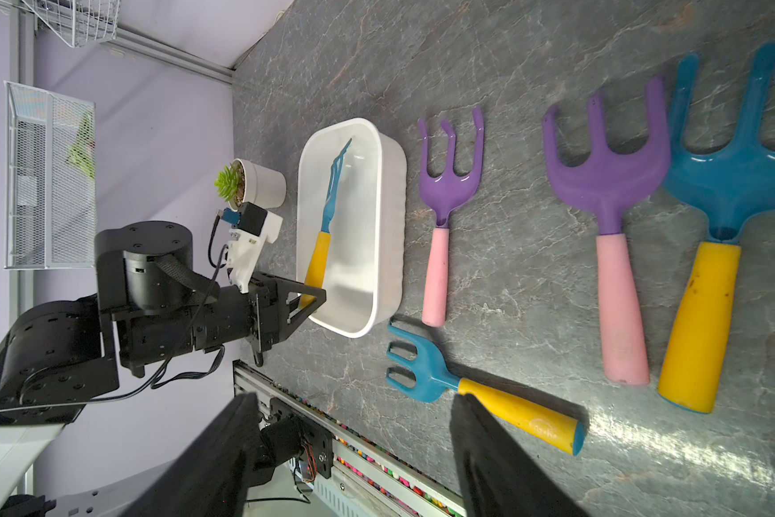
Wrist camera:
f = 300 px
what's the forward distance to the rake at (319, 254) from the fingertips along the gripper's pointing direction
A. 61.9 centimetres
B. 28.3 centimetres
B
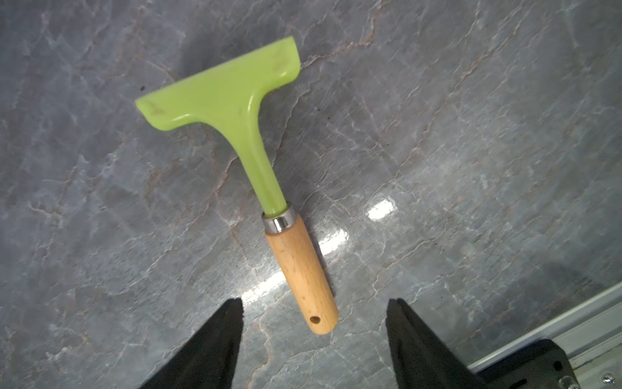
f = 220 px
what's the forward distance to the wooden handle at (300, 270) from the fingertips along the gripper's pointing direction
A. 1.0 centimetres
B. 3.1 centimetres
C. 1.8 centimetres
B
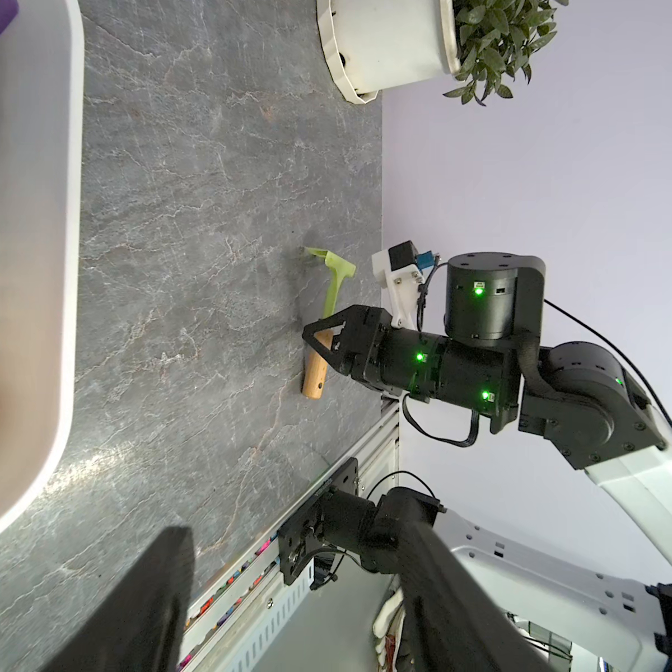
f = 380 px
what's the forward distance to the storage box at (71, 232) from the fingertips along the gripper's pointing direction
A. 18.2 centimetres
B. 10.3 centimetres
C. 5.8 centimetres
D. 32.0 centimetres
B
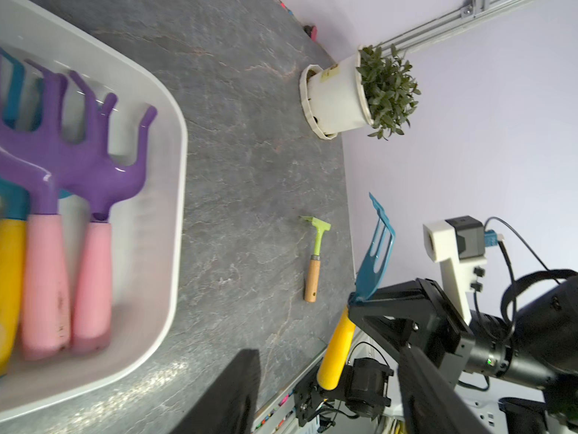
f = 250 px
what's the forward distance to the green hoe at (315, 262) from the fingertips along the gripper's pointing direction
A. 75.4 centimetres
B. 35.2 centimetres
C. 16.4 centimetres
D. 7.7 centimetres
B
